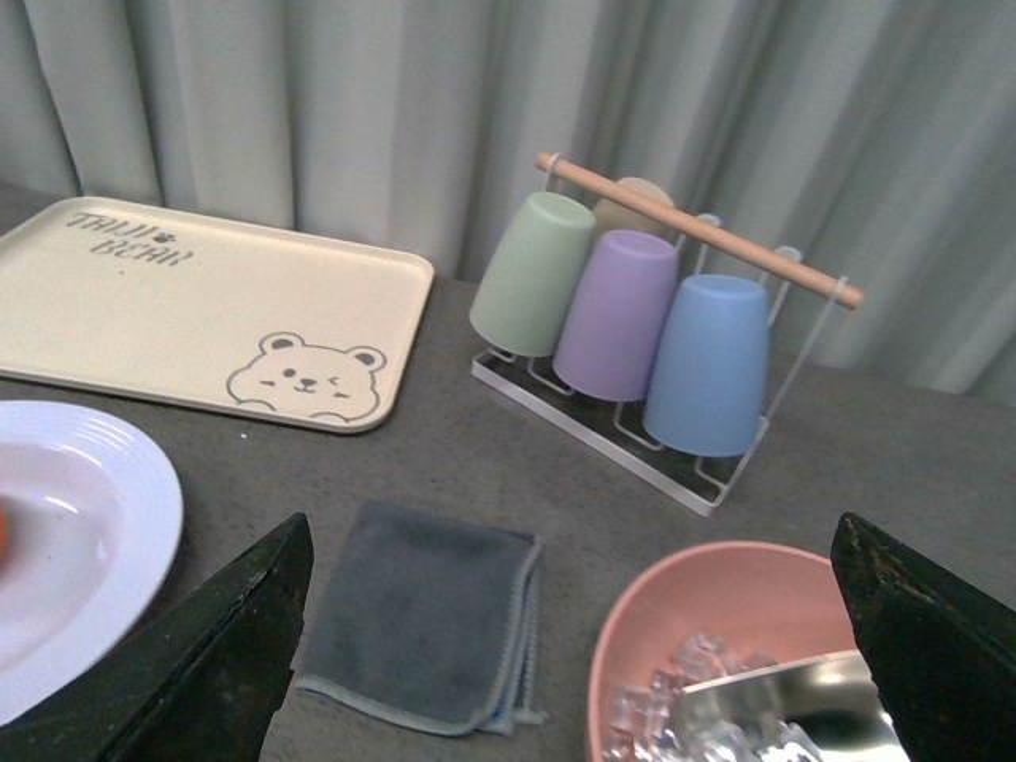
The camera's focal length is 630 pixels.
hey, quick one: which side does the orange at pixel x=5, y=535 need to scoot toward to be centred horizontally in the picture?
right
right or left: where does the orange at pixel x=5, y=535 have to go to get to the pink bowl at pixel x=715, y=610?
right
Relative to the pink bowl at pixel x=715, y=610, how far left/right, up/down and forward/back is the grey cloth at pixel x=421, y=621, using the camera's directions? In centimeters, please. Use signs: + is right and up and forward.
[-16.2, -1.3, 1.9]
